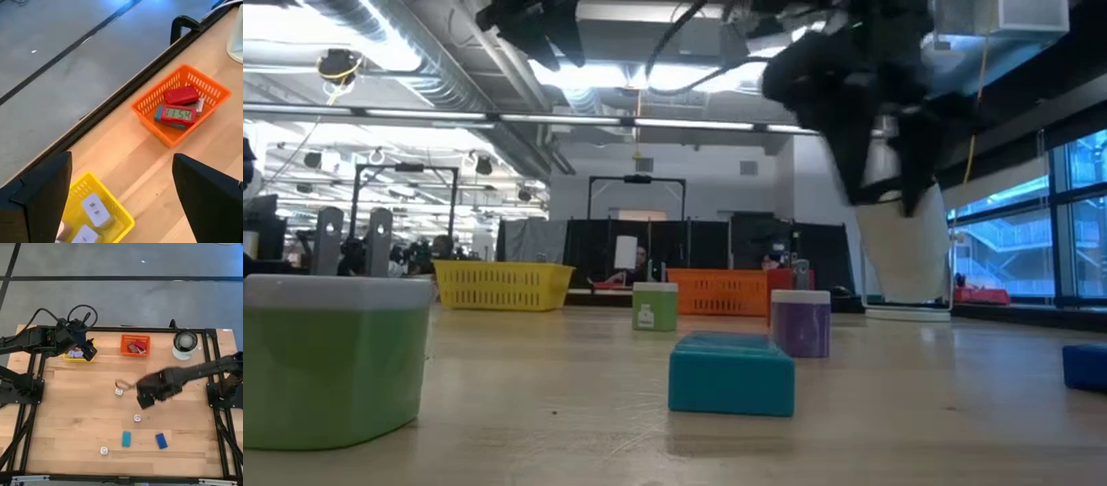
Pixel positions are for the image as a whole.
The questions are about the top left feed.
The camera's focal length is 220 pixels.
Operator: Is the separation between the yellow tray at pixel (x=93, y=210) and the tool tip below 20 inches?
Robot: Yes
